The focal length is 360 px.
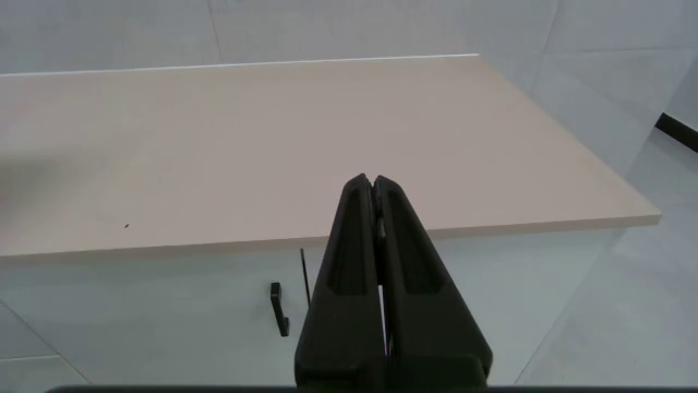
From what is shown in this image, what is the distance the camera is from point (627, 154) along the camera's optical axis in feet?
3.982

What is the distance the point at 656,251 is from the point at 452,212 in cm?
136.6

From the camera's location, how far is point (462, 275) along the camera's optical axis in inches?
18.92

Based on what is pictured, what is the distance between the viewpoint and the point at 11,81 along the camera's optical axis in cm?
80.0

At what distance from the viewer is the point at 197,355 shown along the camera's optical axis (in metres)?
0.573

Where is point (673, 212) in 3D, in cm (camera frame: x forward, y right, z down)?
(144.2, 135.1, 5.0)

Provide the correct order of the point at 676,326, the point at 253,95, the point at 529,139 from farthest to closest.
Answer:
1. the point at 676,326
2. the point at 253,95
3. the point at 529,139

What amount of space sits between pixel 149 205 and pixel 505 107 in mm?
605

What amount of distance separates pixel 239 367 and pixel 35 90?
28.86 inches

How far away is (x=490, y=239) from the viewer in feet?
1.438

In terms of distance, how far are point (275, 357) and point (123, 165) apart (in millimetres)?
384

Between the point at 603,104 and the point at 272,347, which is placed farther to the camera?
the point at 603,104

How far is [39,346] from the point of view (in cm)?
53.0

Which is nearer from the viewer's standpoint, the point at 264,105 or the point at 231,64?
the point at 264,105

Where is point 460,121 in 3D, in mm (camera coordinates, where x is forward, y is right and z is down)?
(604, 195, -133)

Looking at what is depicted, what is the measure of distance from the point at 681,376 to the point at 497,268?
101.0 centimetres

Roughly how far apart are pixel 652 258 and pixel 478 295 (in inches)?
47.73

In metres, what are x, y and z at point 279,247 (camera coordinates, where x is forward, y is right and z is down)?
(0.401, -0.076, 0.054)

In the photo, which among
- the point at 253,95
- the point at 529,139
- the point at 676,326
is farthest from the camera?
the point at 676,326

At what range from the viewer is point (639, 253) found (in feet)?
4.264

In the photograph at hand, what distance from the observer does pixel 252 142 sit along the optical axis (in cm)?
55.3

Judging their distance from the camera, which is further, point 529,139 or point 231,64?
point 231,64

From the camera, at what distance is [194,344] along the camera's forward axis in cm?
54.9
